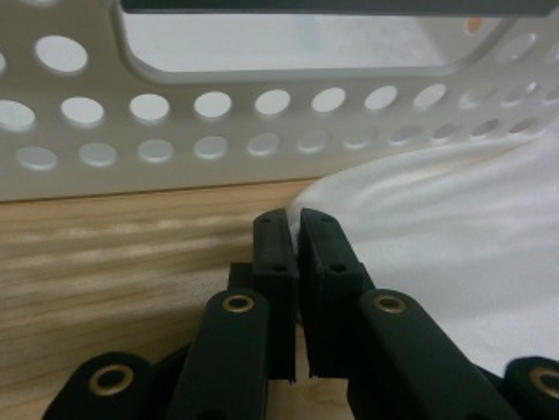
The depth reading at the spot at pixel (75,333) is 4 inches.
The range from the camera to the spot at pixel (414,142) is 5 inches.
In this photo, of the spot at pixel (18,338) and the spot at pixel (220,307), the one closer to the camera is the spot at pixel (220,307).
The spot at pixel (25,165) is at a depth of 4 inches.
